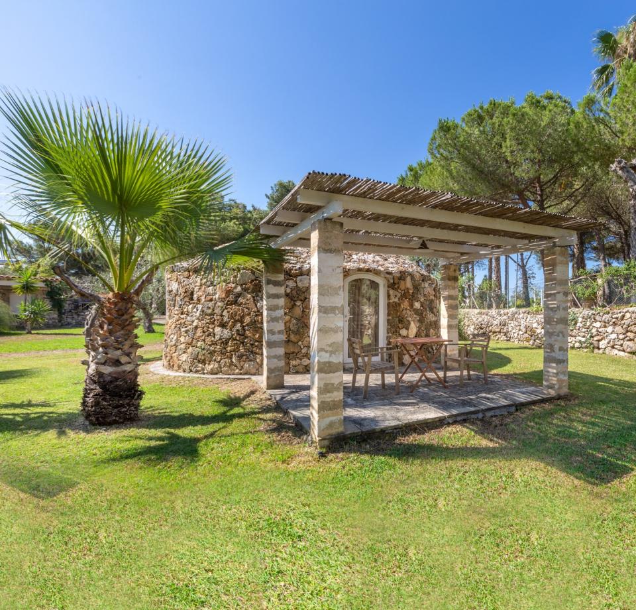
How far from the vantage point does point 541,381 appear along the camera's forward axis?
708 centimetres

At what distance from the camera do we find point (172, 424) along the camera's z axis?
15.9 ft

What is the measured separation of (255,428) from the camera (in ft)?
15.1

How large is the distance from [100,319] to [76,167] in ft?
6.91

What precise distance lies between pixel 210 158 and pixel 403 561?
16.3ft

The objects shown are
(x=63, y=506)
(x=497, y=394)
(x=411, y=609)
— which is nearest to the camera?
(x=411, y=609)

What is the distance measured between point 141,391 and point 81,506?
226 cm

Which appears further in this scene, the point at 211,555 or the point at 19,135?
the point at 19,135

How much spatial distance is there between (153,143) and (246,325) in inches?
182

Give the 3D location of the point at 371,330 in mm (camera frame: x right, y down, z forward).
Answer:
(1446, 683, 8680)

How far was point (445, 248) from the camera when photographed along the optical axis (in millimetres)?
6832

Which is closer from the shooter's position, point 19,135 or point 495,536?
point 495,536

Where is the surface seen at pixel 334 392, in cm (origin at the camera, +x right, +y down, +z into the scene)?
(20, 106, 392)

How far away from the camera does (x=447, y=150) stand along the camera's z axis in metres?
14.9

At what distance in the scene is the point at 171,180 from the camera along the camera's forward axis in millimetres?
4070

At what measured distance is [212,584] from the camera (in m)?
2.04

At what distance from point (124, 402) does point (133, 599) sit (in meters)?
3.37

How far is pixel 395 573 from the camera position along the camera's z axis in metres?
2.15

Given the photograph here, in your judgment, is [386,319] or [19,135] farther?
[386,319]

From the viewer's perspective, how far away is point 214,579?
2088 mm

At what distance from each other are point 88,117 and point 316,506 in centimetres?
459

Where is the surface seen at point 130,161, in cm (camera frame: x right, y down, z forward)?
(-215, -164, 371)

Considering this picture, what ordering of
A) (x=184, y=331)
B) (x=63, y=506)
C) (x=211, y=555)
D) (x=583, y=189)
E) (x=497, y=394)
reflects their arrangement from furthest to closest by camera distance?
(x=583, y=189) > (x=184, y=331) > (x=497, y=394) > (x=63, y=506) > (x=211, y=555)
